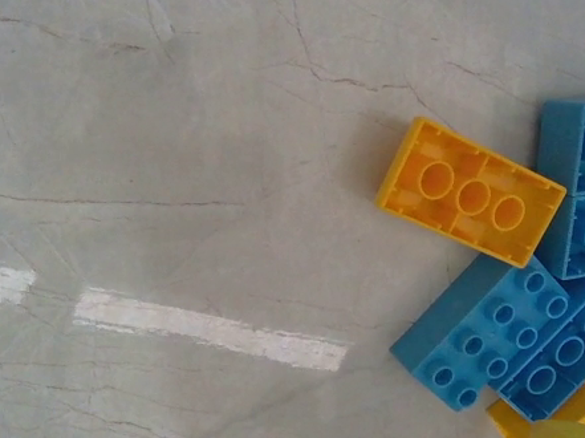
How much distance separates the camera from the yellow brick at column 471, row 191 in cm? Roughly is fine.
roughly 18 cm
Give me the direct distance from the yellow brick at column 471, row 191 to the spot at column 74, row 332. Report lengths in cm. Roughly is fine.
roughly 15 cm
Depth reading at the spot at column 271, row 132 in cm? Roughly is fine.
roughly 18 cm
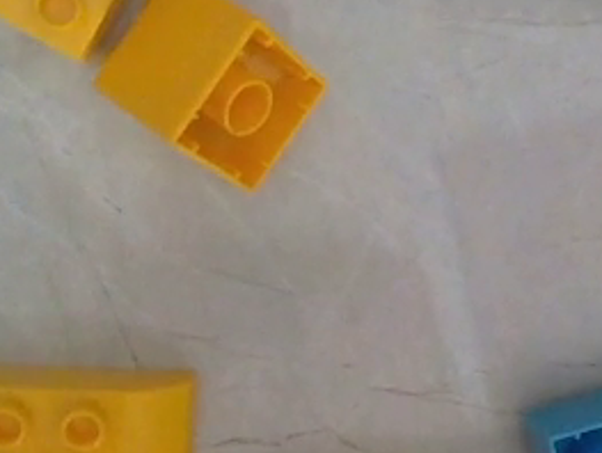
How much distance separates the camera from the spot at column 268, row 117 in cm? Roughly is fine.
roughly 21 cm
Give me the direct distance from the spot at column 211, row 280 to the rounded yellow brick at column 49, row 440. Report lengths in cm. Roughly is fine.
roughly 5 cm
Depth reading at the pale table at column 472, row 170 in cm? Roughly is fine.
roughly 23 cm
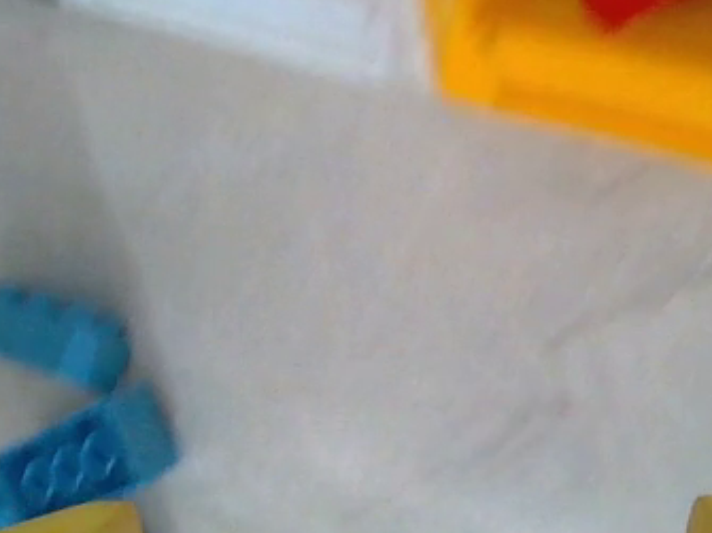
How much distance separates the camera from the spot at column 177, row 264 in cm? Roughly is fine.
roughly 29 cm
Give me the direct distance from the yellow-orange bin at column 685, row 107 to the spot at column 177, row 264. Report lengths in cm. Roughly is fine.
roughly 18 cm
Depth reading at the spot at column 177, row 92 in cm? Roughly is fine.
roughly 27 cm
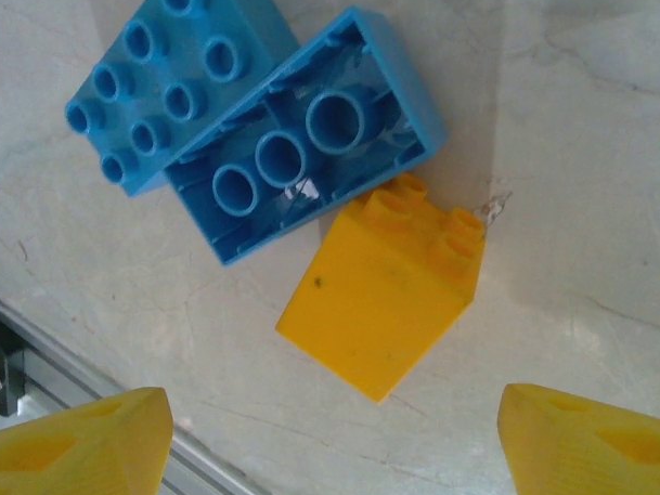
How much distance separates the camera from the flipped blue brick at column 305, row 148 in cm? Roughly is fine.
roughly 9 cm
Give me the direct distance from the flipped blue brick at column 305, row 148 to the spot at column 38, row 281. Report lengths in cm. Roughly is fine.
roughly 17 cm
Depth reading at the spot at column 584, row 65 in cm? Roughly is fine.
roughly 9 cm
